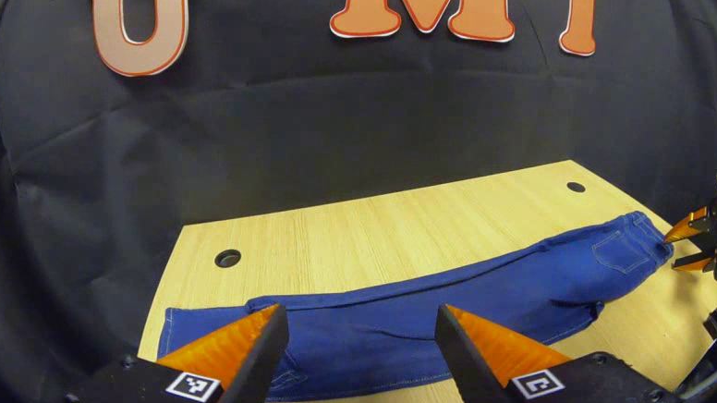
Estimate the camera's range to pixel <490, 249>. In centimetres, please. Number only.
52.1

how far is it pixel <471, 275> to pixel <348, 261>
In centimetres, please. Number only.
22.3

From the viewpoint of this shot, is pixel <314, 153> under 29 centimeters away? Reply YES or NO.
NO

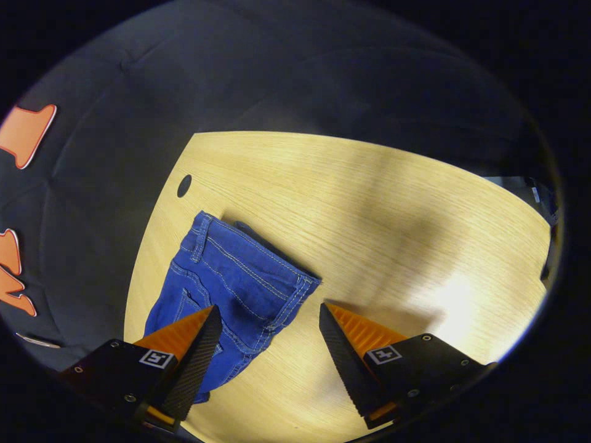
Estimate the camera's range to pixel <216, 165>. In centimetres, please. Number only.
28.4

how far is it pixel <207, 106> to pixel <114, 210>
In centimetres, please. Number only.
36.3

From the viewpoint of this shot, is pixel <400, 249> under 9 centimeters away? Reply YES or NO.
NO

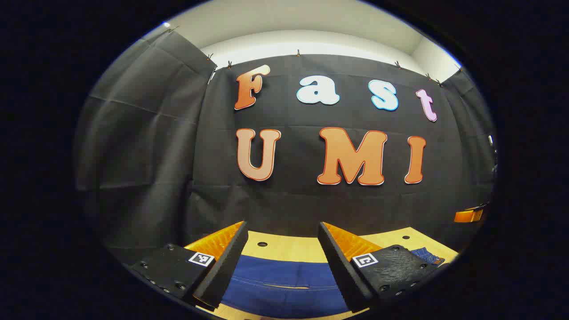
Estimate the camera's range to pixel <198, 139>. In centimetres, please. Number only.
57.8

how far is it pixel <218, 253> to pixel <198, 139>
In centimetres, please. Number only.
65.3

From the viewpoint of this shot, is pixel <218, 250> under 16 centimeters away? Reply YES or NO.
YES

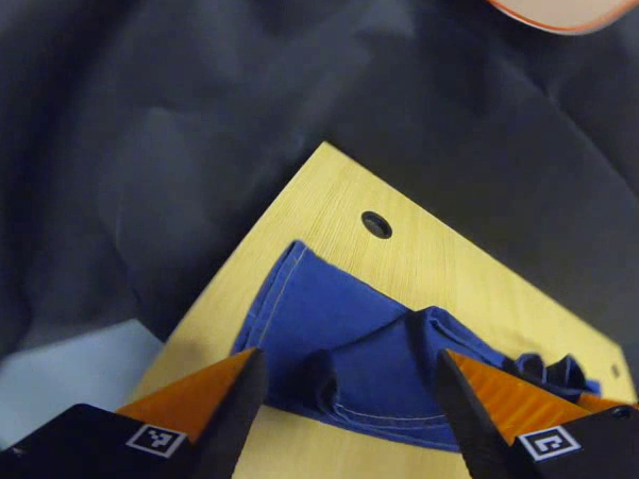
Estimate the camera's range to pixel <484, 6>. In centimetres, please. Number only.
33.6

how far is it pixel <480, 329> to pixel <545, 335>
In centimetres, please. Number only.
23.3

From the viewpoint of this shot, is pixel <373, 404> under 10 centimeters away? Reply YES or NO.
NO

